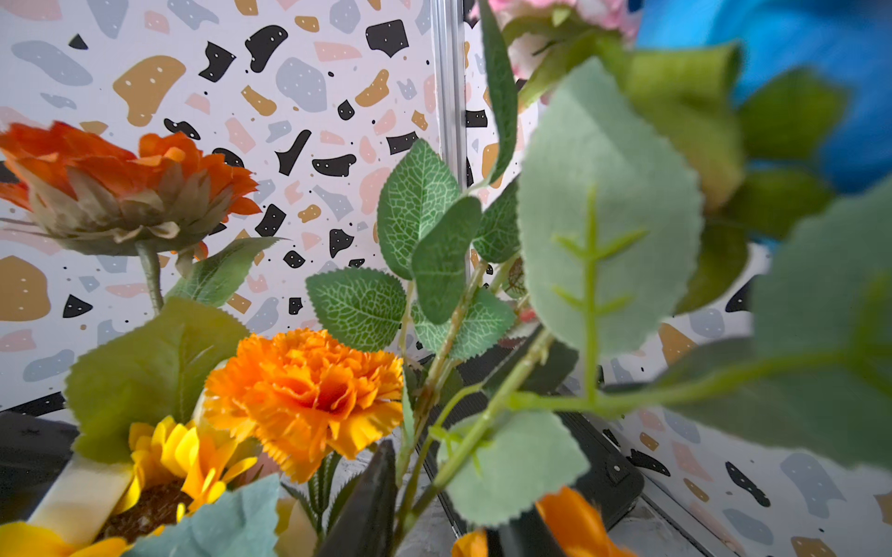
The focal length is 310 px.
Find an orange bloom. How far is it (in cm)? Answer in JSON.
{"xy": [103, 200], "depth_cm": 12.8}
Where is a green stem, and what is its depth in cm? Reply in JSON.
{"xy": [150, 262], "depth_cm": 15.2}
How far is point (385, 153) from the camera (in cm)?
47.4
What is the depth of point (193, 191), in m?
0.149
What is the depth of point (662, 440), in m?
0.393
